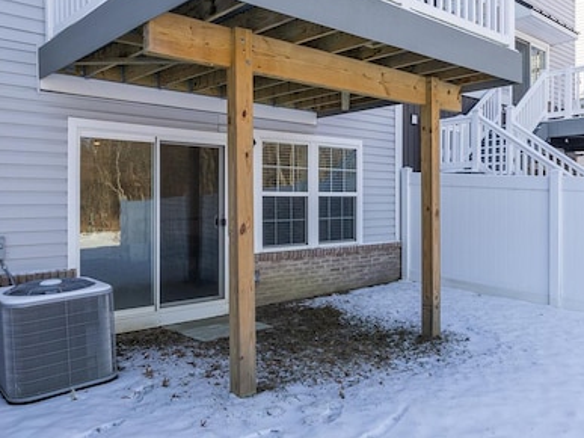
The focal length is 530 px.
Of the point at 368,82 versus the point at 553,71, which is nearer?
the point at 368,82

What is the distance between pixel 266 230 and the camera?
680cm

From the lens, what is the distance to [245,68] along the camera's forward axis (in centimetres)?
378

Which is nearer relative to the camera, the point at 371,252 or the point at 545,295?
the point at 545,295

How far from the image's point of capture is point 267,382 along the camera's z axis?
418 cm

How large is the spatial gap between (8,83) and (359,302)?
15.3ft

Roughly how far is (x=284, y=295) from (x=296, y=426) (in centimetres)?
362

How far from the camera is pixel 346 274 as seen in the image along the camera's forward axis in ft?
25.4

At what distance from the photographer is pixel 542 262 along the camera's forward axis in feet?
22.2

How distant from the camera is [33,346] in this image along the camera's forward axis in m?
3.84

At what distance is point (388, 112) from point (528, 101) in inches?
136

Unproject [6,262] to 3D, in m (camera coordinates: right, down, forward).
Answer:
(-2.49, 0.37, 4.80)

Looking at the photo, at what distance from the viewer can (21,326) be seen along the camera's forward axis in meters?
3.78

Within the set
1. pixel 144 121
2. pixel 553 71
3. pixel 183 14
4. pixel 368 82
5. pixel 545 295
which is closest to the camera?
pixel 183 14

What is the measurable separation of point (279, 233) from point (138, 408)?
3.54 meters

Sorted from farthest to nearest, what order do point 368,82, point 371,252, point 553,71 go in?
point 553,71 → point 371,252 → point 368,82

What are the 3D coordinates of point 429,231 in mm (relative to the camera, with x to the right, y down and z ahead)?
(1385, 128, 5335)

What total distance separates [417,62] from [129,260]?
3.42 metres

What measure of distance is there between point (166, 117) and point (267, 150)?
1.48 meters

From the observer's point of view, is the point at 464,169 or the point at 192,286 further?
the point at 464,169

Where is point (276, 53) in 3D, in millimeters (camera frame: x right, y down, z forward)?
(-110, -1237, 3976)

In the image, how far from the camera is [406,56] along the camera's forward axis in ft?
15.1

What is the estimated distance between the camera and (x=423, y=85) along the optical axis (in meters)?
5.18
